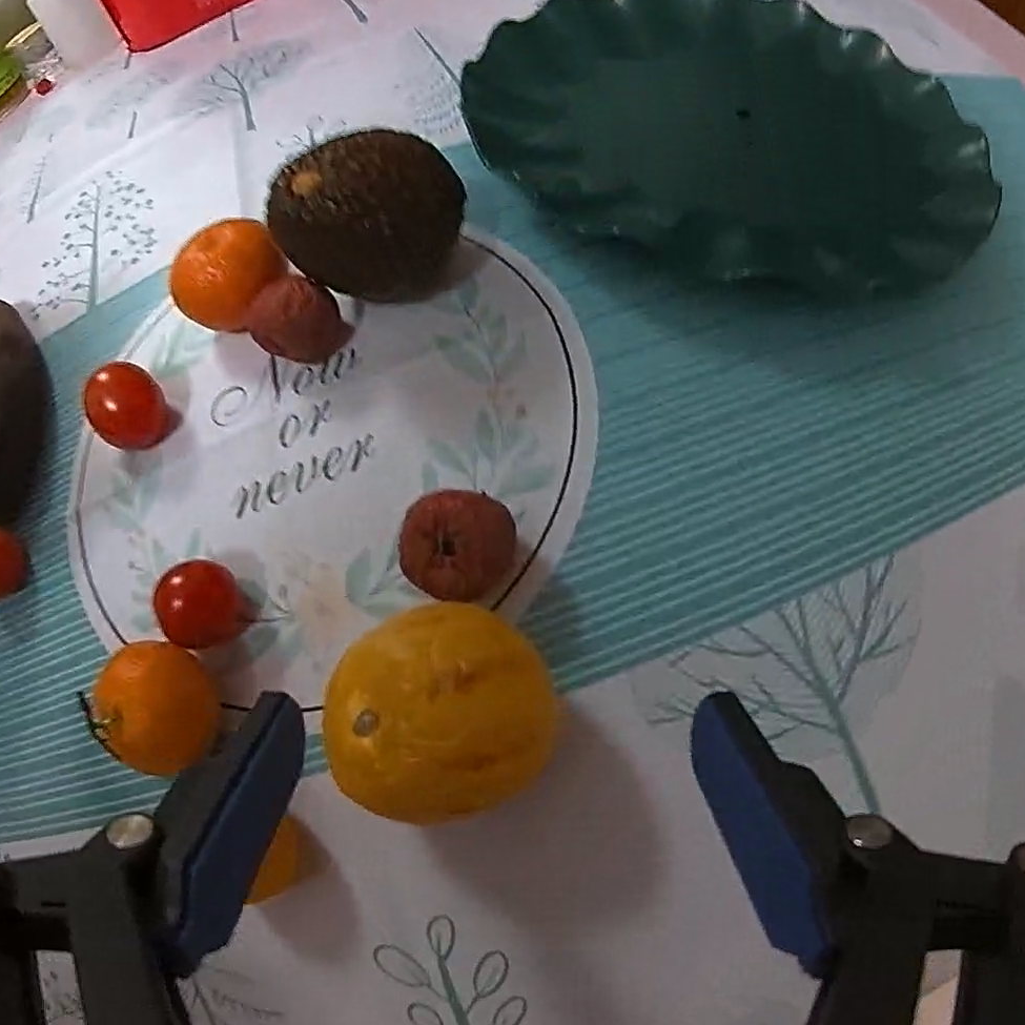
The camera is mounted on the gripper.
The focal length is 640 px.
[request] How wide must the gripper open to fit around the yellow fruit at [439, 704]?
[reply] 5.3 centimetres
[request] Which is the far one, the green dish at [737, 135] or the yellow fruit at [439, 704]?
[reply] the green dish
